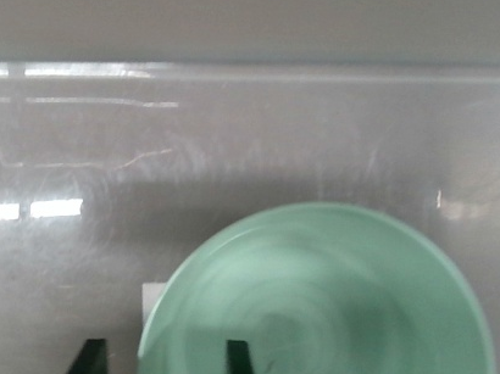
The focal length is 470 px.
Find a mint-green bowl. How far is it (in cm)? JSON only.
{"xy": [354, 313], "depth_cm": 20.4}
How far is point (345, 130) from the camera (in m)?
0.208
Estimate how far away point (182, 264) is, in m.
0.187
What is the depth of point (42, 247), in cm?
20.3
